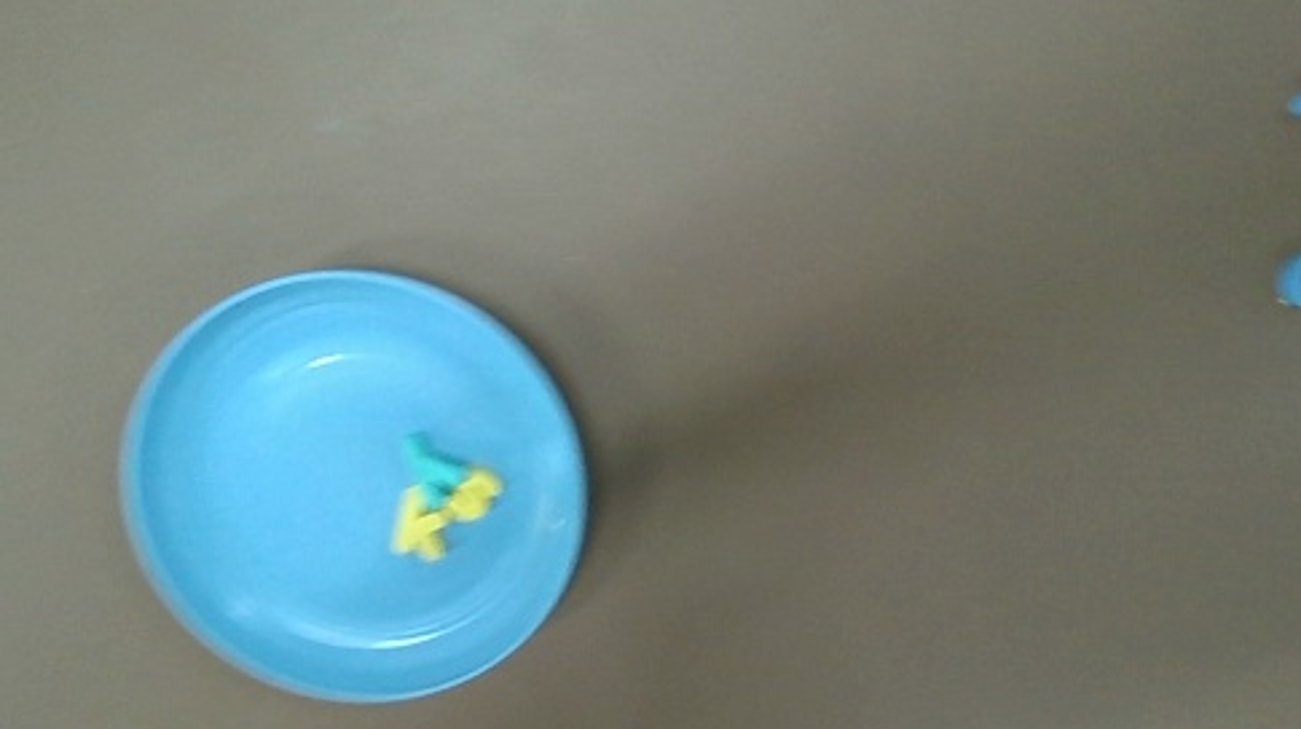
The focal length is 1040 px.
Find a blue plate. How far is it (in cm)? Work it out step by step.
Location: (264, 470)
Edges: (122, 486), (586, 486)
Size in pixels = 586 - 122 = 464 px
Real size ≈ 20.0 cm
Depth = focal length * real size / size in pixels = 1040 * 20.0 / 464 = 44.8 cm
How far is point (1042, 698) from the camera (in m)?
0.511
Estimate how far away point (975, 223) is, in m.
0.447
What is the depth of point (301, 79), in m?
0.426
